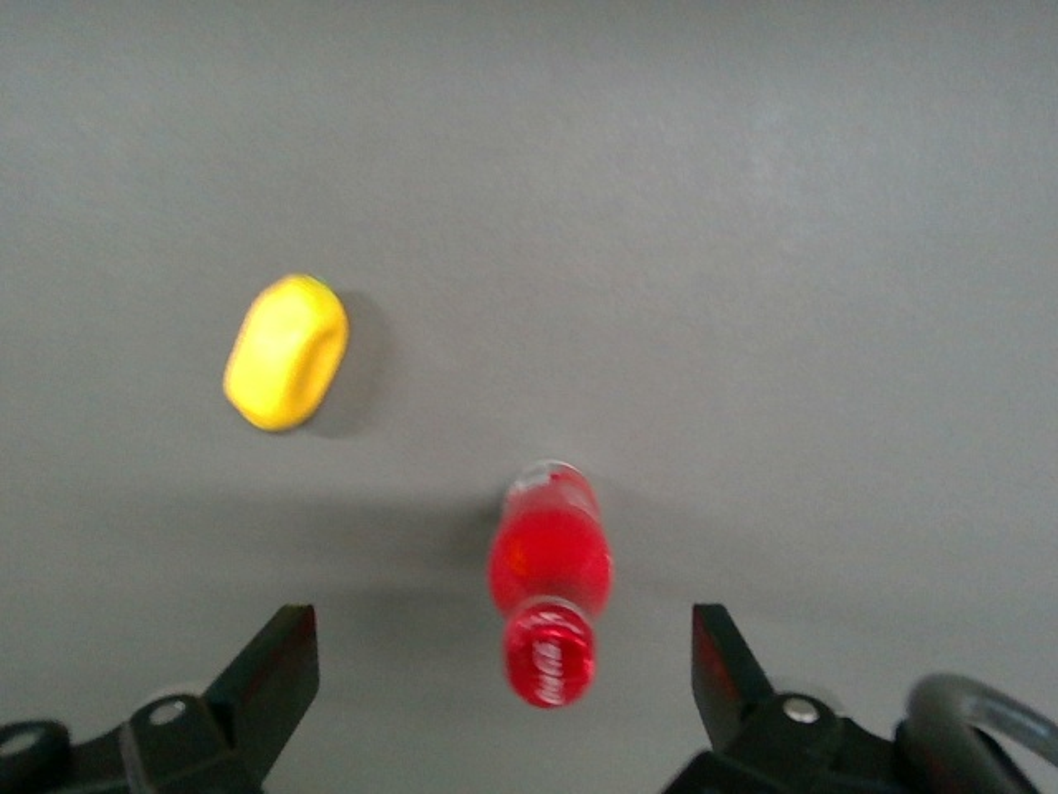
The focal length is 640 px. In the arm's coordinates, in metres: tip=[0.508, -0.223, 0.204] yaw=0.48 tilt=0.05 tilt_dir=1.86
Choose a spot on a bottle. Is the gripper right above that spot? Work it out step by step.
Bottle: at (549, 579)
Where the gripper would land: (512, 503)
Gap right in the image ~ 0.014 m
Gap up in the image ~ -0.012 m
Image right, in the arm's axes = (cos(yaw), sin(yaw)) = (cos(0.48), sin(0.48)) = (0.887, 0.462)
Image up, in the arm's axes = (-sin(yaw), cos(yaw)) = (-0.462, 0.887)
Move = gap right * image right + gap up * image up = 0.014 * (0.887, 0.462) + (-0.012) * (-0.462, 0.887) = (0.018, -0.004) m
Goal = tip + move = (0.508, -0.223) + (0.018, -0.004) = (0.526, -0.227) m
Length of the move = sqrt(0.018**2 + (-0.004)**2) = 0.018 m
Lined up (within 0.02 m)? 0.018 < 0.02, so yes
